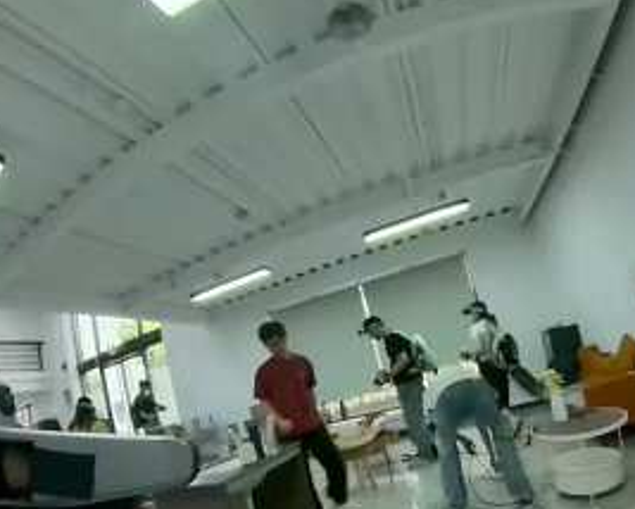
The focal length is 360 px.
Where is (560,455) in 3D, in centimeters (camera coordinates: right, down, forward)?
(151.1, 116.9, 167.5)

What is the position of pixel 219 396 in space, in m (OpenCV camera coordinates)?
(-1.491, 2.018, 4.985)

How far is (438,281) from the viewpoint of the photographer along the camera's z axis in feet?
15.343

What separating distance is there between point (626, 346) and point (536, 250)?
2251 millimetres

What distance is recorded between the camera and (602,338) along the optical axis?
2.971 metres

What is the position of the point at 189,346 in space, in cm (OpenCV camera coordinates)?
(-199.4, 132.2, 531.2)

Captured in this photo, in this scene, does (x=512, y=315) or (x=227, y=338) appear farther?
(x=227, y=338)

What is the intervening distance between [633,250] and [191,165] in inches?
137.70

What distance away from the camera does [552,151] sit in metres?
3.153

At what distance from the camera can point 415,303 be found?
4.716 m

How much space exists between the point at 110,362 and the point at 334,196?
13.858 ft

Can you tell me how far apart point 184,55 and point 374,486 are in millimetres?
3427

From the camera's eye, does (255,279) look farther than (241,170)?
Yes

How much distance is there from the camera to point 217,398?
4989 millimetres

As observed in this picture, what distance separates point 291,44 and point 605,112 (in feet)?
7.411

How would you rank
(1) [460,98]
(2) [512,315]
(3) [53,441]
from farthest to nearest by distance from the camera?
(2) [512,315] > (1) [460,98] > (3) [53,441]

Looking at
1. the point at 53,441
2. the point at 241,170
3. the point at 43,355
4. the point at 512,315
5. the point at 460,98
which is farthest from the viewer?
the point at 43,355

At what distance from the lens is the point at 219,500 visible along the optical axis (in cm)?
126.1

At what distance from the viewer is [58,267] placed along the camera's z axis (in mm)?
3619

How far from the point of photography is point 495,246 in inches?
179.88

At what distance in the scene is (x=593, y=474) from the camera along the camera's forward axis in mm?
1335

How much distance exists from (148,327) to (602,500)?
5668 mm

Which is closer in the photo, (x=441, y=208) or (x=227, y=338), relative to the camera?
(x=441, y=208)
